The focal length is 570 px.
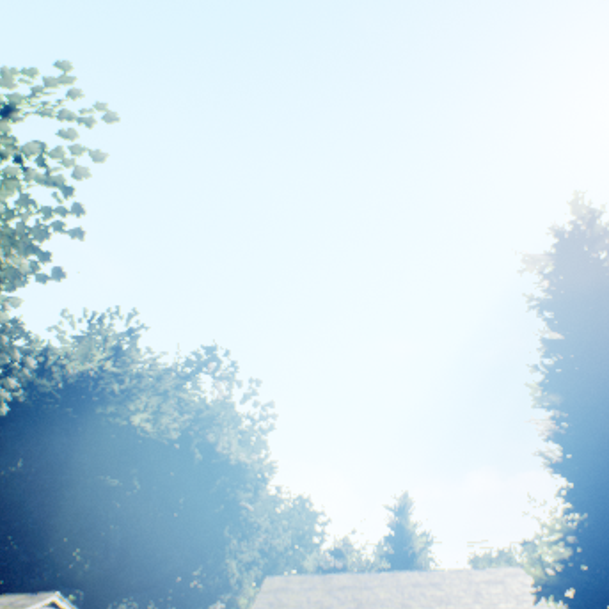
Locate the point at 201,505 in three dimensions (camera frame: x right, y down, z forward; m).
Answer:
(-5.63, 11.67, 33.24)

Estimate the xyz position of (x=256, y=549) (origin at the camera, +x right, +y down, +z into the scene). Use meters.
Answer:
(-2.79, 15.71, 36.06)

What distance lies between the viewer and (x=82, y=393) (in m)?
31.5

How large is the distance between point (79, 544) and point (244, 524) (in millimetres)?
9195

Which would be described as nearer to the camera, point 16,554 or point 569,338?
point 569,338

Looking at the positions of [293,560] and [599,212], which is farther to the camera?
[293,560]

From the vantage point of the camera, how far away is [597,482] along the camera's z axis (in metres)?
17.7

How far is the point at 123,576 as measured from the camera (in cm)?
3681

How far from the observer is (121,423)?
31.5 metres

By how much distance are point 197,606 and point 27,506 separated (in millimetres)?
12639

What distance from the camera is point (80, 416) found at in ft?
102

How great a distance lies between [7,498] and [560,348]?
3190 centimetres

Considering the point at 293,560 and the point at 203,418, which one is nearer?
the point at 203,418

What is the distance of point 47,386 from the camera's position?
34.2 meters

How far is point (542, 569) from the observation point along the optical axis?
1840cm

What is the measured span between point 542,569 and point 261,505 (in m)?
21.2

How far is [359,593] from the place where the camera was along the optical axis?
2176 centimetres

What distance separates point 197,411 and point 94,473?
9748mm

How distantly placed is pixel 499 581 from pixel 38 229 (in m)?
21.2

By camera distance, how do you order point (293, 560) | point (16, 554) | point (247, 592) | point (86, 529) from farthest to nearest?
point (247, 592)
point (293, 560)
point (16, 554)
point (86, 529)

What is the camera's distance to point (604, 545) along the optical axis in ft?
52.9

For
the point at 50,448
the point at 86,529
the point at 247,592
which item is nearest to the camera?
the point at 50,448

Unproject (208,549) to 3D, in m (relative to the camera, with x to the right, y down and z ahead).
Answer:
(-6.45, 17.48, 40.61)
